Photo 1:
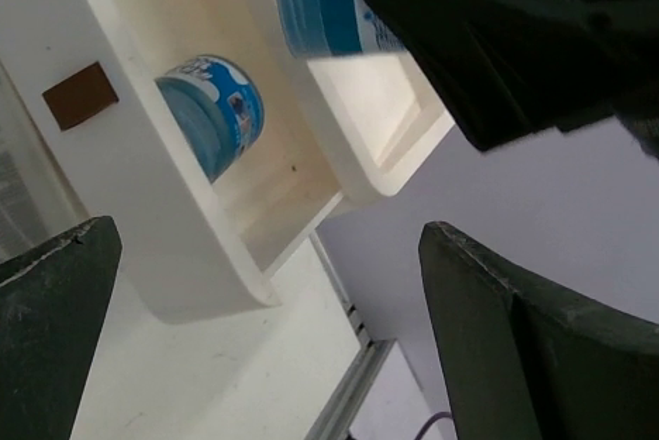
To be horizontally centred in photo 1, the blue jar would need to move right.
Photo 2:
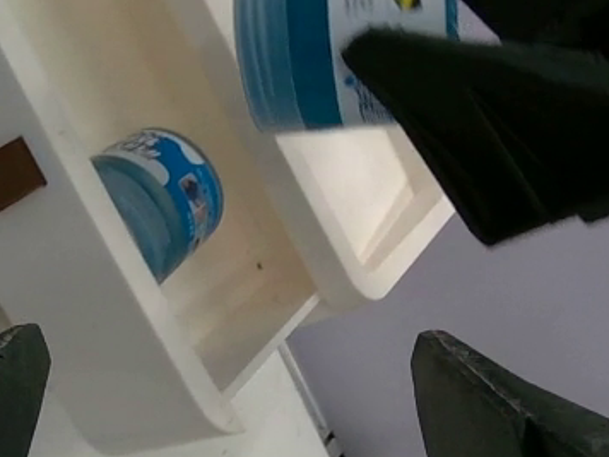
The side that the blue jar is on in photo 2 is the left.
